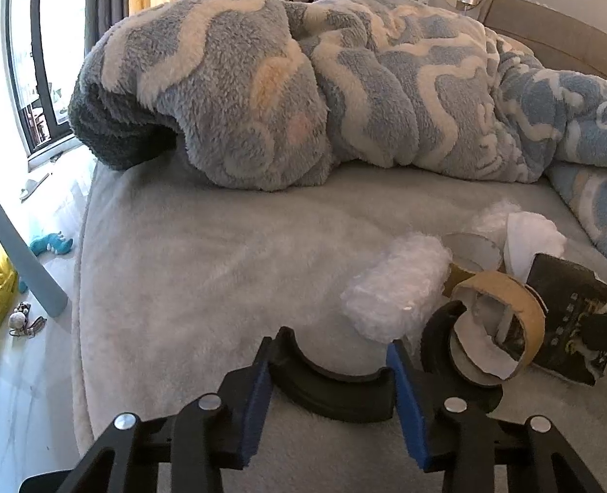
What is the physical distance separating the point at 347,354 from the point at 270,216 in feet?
0.364

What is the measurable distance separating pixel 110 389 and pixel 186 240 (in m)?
0.100

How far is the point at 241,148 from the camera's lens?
0.585 ft

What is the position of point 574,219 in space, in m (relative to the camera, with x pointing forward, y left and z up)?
(0.251, -0.322, 0.041)

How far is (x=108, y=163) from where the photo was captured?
0.785 ft

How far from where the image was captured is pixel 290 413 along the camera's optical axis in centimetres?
10.4

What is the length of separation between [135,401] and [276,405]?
65mm

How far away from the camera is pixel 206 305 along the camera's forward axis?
0.469ft

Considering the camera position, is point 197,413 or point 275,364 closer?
point 197,413

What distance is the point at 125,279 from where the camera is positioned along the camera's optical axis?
0.157 metres

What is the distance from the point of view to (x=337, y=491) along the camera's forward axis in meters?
0.080

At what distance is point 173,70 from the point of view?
132 millimetres

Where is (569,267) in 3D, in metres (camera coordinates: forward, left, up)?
(0.109, -0.135, -0.008)

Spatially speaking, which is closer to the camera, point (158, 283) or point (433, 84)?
point (158, 283)

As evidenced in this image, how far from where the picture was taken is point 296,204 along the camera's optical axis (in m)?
0.217

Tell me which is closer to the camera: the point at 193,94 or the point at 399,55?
the point at 193,94

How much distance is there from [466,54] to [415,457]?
352 mm

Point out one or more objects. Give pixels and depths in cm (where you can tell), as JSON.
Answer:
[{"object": "blue fleece blanket", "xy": [334, 88], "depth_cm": 19.9}, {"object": "grey bed cover", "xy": [197, 279], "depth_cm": 15.5}, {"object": "dark crumpled wrapper", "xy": [568, 332], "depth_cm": 10.1}, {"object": "brown tape ring", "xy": [500, 322]}]
